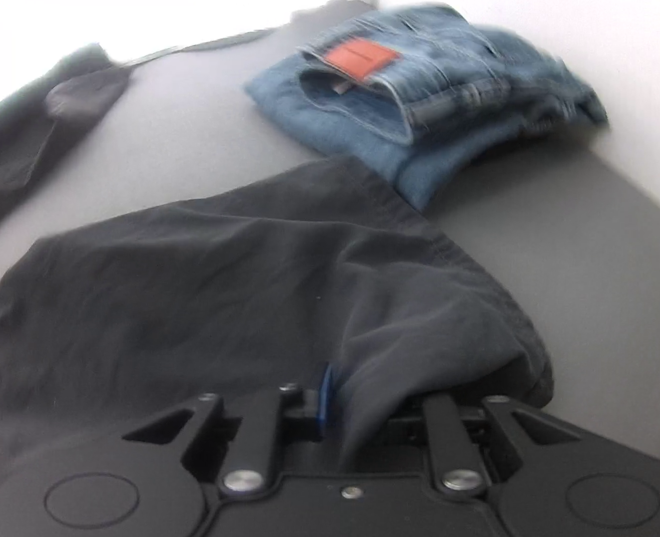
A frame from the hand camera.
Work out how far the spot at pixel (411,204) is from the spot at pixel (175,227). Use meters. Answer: I get 0.154 m.
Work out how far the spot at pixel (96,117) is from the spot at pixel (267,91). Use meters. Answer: I get 0.197 m.
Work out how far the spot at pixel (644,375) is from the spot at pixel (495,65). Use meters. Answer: I get 0.254 m.
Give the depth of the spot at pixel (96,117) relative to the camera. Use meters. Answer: Roughly 0.323 m from the viewpoint.
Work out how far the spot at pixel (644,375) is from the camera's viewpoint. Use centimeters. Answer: Around 17.5 cm.
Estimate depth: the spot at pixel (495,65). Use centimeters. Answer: The spot at pixel (495,65) sits about 23.7 cm away.
